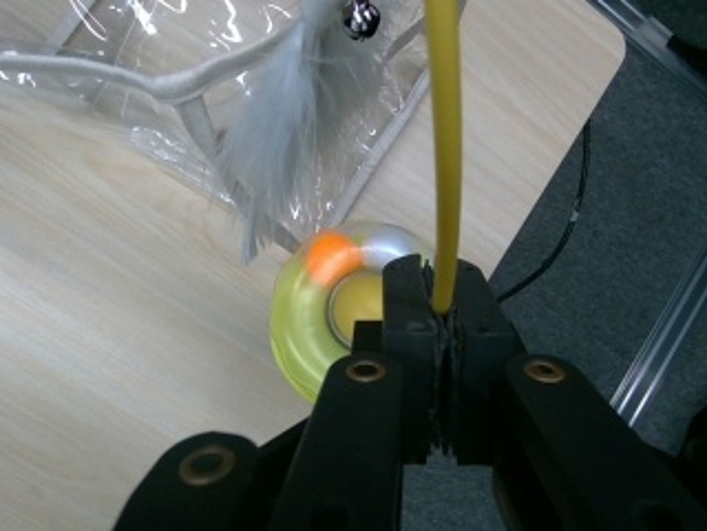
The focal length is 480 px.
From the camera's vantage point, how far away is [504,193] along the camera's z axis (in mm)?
395

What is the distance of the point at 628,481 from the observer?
0.049m

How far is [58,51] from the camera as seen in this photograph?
0.362m

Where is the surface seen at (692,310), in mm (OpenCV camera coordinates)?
(822, 110, 1105)

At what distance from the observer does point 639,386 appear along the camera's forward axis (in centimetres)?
108.6

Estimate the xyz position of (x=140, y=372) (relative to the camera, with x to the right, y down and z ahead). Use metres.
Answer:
(-0.154, 0.078, 0.358)

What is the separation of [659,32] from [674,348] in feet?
2.556

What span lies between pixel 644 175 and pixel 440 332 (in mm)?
1255

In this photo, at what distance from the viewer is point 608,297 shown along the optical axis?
3.576ft

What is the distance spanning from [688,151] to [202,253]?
48.80 inches

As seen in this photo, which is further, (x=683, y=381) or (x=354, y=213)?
(x=683, y=381)

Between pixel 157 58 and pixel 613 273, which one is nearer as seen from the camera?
pixel 157 58

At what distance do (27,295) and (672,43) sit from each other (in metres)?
1.394

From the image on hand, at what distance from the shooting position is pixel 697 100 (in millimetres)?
1135

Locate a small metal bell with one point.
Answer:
(361, 14)

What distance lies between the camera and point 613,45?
415 mm

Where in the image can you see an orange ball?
(332, 257)

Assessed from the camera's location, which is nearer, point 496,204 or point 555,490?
point 555,490

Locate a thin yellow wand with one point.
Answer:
(445,142)

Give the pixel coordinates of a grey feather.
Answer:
[283, 122]

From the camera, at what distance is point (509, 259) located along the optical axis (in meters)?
1.071
